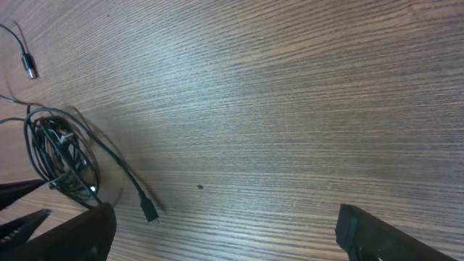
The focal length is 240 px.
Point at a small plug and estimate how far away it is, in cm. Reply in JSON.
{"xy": [27, 64], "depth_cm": 31.3}
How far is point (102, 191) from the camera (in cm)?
30.8
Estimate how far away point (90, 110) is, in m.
0.280
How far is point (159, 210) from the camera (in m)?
0.264
